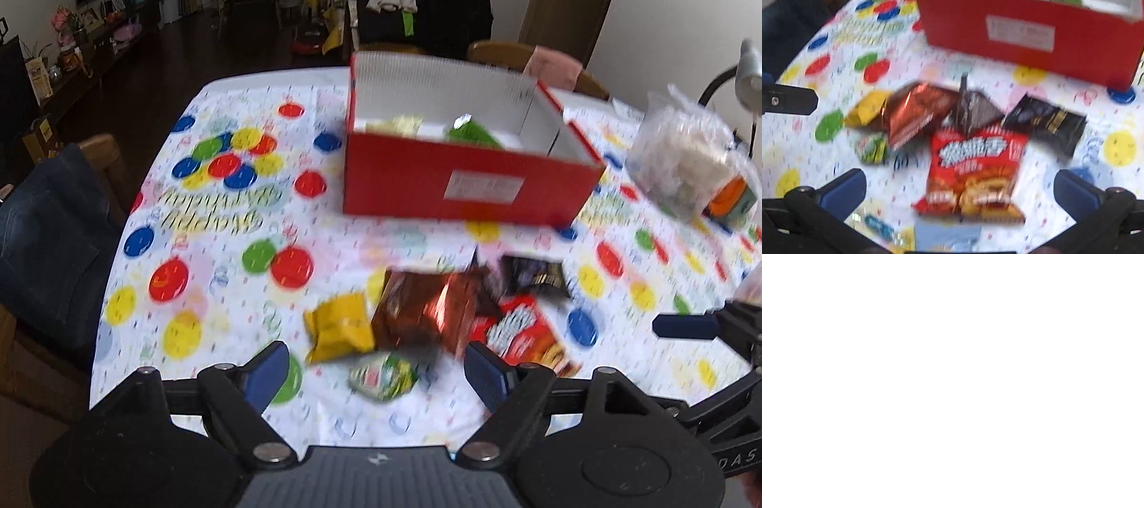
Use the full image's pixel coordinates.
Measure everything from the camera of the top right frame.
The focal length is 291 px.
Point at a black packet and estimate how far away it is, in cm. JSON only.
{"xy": [1046, 124], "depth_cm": 27.1}
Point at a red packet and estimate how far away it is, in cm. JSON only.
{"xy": [978, 174], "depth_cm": 24.8}
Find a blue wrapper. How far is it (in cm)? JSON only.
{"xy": [946, 236], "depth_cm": 23.4}
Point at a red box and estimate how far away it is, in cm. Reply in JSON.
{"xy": [1030, 34], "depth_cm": 31.4}
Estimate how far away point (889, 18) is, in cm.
49.2
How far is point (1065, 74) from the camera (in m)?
0.34
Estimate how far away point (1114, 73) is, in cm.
29.8
